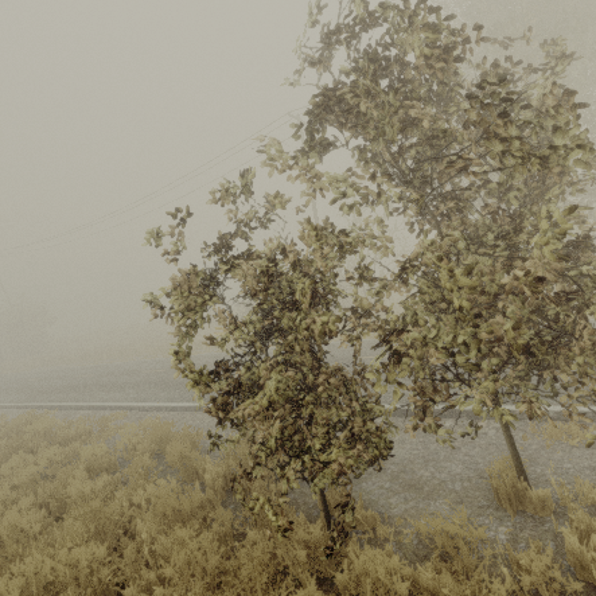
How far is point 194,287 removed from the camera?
13.6 ft

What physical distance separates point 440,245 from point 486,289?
73 centimetres

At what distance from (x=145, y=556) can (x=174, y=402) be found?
676 cm

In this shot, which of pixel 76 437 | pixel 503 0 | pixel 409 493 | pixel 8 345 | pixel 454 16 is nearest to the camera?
pixel 454 16

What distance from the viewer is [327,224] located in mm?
4359

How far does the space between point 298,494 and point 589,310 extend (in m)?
4.22

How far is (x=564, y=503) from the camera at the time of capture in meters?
4.92

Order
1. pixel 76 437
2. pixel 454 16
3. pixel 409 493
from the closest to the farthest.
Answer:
pixel 454 16 < pixel 409 493 < pixel 76 437

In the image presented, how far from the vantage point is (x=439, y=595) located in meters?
3.77

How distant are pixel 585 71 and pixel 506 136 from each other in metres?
16.5

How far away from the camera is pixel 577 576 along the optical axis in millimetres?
4005

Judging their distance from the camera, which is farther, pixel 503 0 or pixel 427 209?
pixel 503 0

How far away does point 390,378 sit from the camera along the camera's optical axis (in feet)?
14.1

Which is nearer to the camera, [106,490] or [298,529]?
[298,529]

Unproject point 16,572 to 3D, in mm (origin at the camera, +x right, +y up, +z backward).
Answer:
(-3061, -2945, -4818)

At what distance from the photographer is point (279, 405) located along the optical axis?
14.9 ft

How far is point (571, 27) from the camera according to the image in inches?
542

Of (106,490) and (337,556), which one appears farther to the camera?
(106,490)

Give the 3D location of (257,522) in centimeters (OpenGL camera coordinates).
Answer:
(-50, -261, -534)

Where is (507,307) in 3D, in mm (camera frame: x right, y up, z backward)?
(1871, -63, -4010)

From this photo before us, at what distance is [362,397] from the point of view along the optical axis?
15.5ft

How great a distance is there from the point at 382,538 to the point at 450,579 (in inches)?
52.4

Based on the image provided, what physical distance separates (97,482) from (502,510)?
18.9ft
